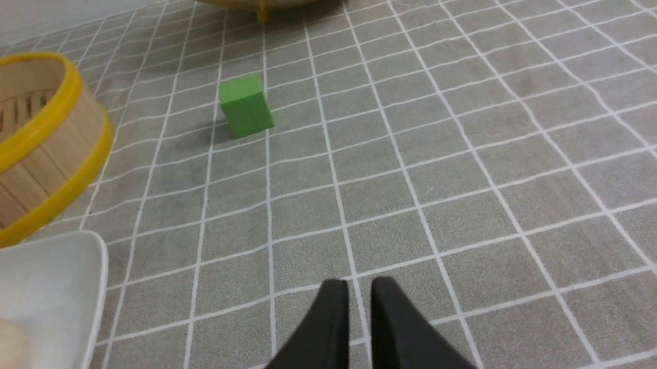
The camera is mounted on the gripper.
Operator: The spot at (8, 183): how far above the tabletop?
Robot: ~44 millimeters
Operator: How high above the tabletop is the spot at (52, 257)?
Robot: ~17 millimeters
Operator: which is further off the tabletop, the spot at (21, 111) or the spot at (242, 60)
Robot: the spot at (21, 111)
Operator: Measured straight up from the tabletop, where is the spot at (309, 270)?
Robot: ~0 millimeters
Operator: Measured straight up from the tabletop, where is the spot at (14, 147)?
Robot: ~63 millimeters
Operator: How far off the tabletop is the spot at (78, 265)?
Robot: ~16 millimeters
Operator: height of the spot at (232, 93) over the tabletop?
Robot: ~34 millimeters
